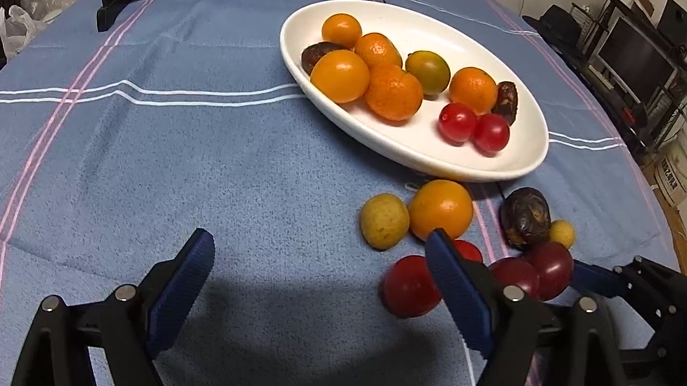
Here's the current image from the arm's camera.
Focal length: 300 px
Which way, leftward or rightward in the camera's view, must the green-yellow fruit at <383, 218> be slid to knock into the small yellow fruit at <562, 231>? rightward
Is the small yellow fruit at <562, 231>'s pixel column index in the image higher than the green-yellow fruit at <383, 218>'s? yes
